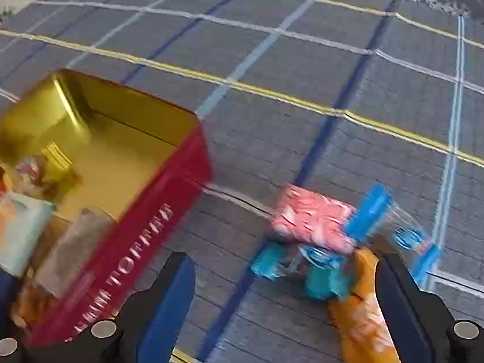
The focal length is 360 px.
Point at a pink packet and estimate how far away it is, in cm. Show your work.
Location: (311, 220)
Opposite edges: (275, 207), (343, 229)
Apparent span = sqrt((343 - 275)**2 + (229 - 207)**2) = 71 px
Actual span ~ 4.1 cm
Distance = focal length * actual span / apparent span = 360 * 4.1 / 71 = 20.8 cm
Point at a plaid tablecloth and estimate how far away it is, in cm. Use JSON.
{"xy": [340, 53], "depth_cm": 35.4}
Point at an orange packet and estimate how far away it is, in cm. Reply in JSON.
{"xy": [368, 347], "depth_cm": 14.8}
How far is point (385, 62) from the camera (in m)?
0.343
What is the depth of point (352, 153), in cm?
26.5
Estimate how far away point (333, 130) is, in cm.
27.9
